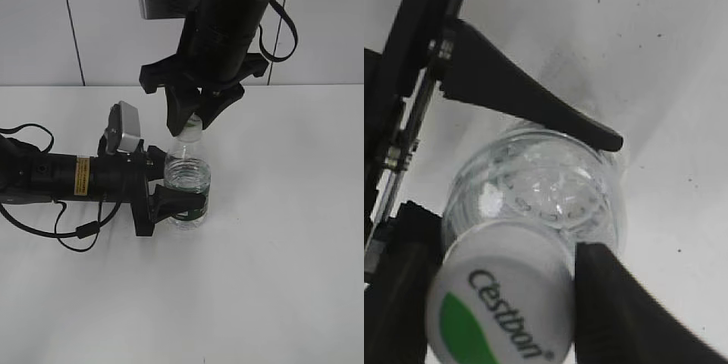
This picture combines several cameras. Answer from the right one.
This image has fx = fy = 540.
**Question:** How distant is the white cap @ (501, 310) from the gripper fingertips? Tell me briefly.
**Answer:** 1.7 cm, roughly.

